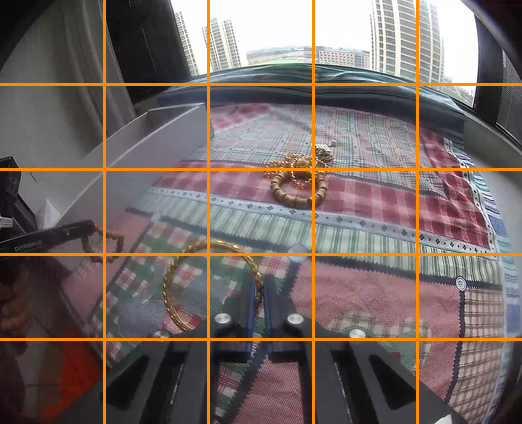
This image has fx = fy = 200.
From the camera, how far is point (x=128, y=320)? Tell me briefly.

0.198m from the camera.

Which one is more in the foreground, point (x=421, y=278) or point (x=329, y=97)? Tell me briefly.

That's point (x=421, y=278).

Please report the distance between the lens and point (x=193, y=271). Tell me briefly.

The depth is 0.239m.

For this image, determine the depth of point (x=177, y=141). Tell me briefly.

Point (x=177, y=141) sits about 0.393m away.

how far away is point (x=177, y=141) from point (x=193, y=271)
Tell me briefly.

They're about 0.303m apart.

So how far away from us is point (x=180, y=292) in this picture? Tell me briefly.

0.221m.

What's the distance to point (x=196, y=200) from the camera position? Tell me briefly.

0.320m or so.

